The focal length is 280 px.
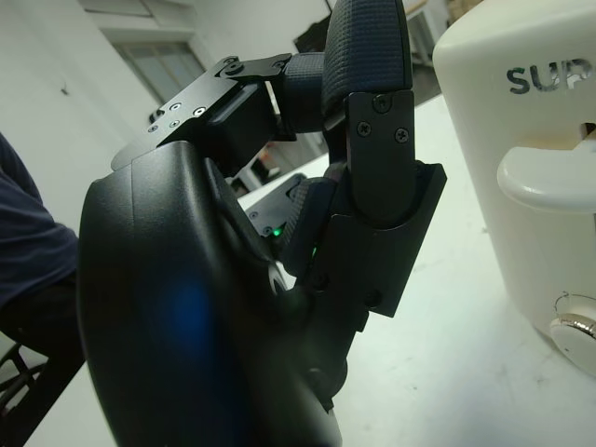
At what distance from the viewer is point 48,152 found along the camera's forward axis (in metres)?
2.085

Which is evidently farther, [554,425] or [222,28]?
[222,28]

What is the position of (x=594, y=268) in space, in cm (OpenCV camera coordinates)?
(10.7, 1.8, 9.4)

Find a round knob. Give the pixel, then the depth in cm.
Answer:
(576,331), 10.0 cm

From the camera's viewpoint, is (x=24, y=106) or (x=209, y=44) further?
(x=209, y=44)

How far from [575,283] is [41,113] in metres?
2.952

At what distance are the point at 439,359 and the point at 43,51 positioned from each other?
321.4 cm

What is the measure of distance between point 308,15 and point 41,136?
316.4cm

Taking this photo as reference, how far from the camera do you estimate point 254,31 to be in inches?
149.56

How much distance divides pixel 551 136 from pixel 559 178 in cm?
1.7

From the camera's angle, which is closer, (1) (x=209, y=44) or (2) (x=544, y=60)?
(2) (x=544, y=60)

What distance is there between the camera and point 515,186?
3.19 inches

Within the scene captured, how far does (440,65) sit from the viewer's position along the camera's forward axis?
0.107 m

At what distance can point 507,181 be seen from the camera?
8.4 centimetres

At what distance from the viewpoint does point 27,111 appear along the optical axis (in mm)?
2012

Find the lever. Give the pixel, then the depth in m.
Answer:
(549, 177), 0.074 m

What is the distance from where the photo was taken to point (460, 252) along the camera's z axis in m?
0.232

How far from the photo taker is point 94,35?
2.563 metres

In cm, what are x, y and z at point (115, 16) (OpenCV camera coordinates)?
(-191.5, -217.7, 296.3)
